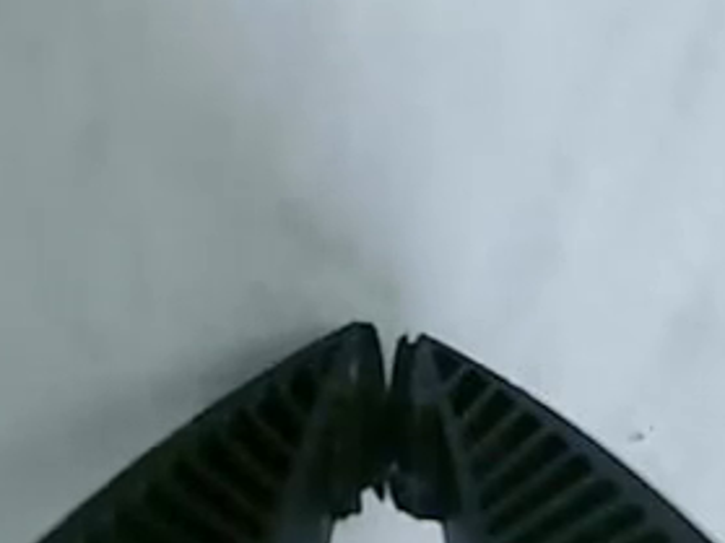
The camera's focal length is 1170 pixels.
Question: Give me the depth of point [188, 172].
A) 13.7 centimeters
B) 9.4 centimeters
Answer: A

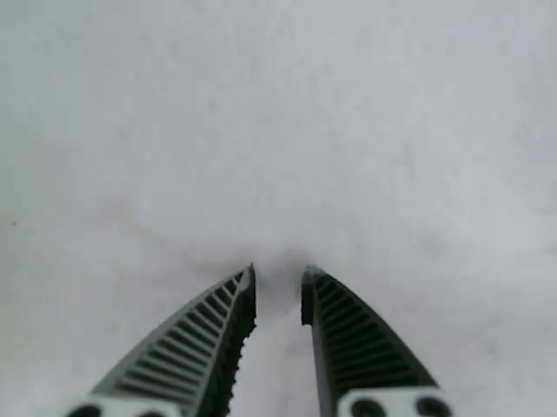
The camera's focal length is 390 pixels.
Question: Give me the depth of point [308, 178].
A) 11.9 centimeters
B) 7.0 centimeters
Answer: A

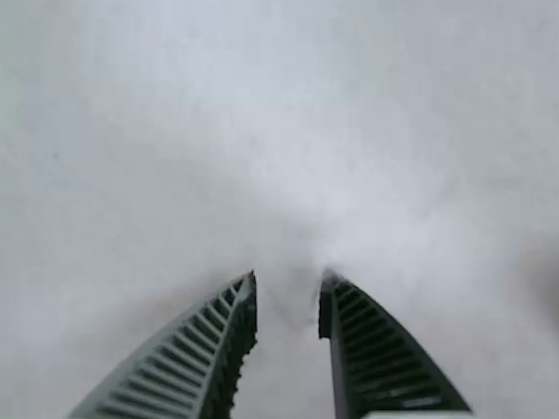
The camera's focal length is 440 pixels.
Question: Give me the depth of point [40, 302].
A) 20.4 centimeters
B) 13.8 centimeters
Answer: B

